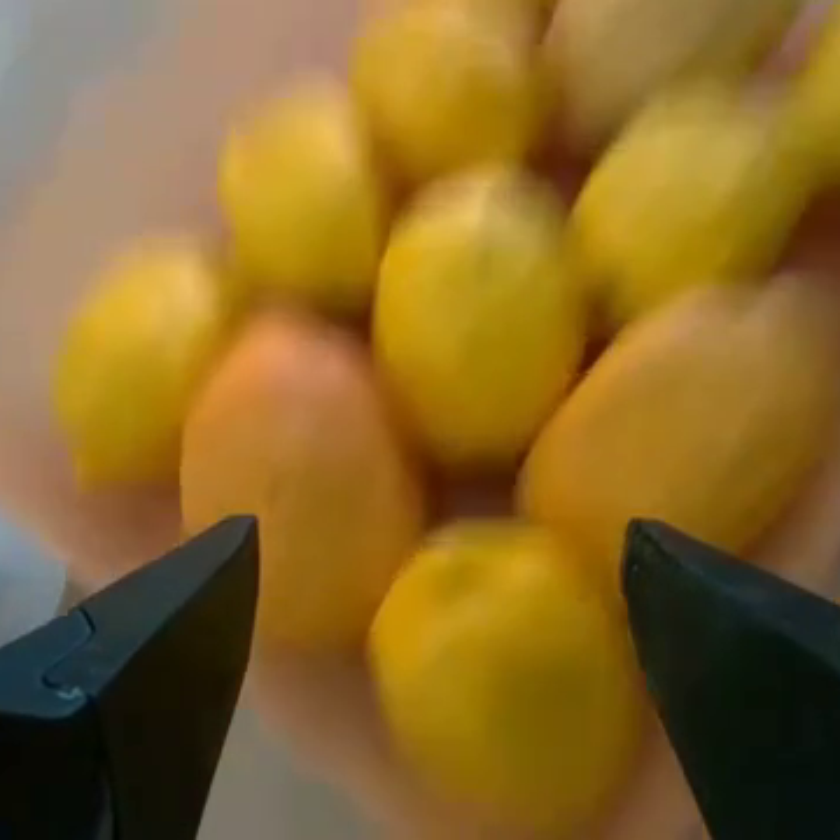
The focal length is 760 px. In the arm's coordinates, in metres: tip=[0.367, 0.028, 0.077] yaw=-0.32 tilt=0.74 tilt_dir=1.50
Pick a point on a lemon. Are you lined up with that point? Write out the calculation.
Lemon: pixel (502, 656)
Spot straight below the gripper: (465, 590)
Offset right in the picture: about 0.006 m
Offset up in the picture: about -0.012 m
Picture right, in the arm's axes = (cos(yaw), sin(yaw)) = (cos(-0.32), sin(-0.32)) = (0.949, -0.315)
Picture up, in the arm's axes = (-sin(yaw), cos(yaw)) = (0.315, 0.949)
Move = offset right * picture right + offset up * picture up = 0.006 * (0.949, -0.315) + (-0.012) * (0.315, 0.949) = (0.002, -0.013) m
New position = tip + move = (0.367, 0.028) + (0.002, -0.013) = (0.369, 0.015) m
Length of the move = sqrt(0.002^2 + (-0.013)^2) = 0.013 m
Lined up (within 0.02 m)? 0.013 < 0.02, so yes
